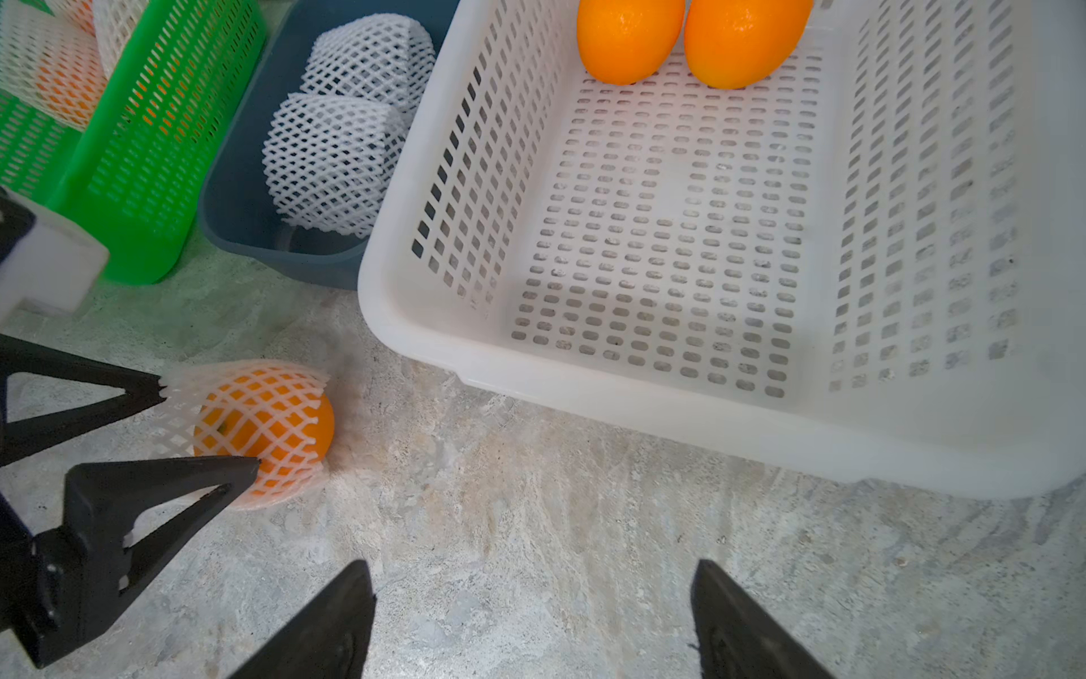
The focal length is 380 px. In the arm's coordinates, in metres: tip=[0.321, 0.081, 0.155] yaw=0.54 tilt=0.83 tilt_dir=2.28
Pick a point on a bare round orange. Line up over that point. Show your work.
Bare round orange: at (628, 31)
Where the gripper would land: (570, 538)
Offset right in the picture: about 0.053 m
Offset up in the picture: about 0.300 m
Picture right, in the arm's axes = (cos(yaw), sin(yaw)) = (cos(0.54), sin(0.54)) = (0.858, 0.514)
Picture up, in the arm's axes = (-sin(yaw), cos(yaw)) = (-0.514, 0.858)
Move = offset right * picture right + offset up * picture up = 0.053 * (0.858, 0.514) + 0.300 * (-0.514, 0.858) = (-0.109, 0.285) m
Goal = tip + move = (0.321, 0.081) + (-0.109, 0.285) = (0.212, 0.366) m
Length of the move = sqrt((-0.109)^2 + 0.285^2) = 0.305 m
Lined up before the move (within 0.02 m)? 0.305 >= 0.02, so no
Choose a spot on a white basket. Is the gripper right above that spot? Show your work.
White basket: at (775, 272)
Where the gripper would land: (570, 538)
Offset right in the picture: about 0.135 m
Offset up in the picture: about 0.148 m
Picture right, in the arm's axes = (cos(yaw), sin(yaw)) = (cos(0.54), sin(0.54)) = (0.858, 0.514)
Picture up, in the arm's axes = (-sin(yaw), cos(yaw)) = (-0.514, 0.858)
Move = offset right * picture right + offset up * picture up = 0.135 * (0.858, 0.514) + 0.148 * (-0.514, 0.858) = (0.040, 0.196) m
Goal = tip + move = (0.321, 0.081) + (0.040, 0.196) = (0.361, 0.277) m
Length of the move = sqrt(0.040^2 + 0.196^2) = 0.200 m
Lined up (within 0.02 m)? 0.200 >= 0.02, so no
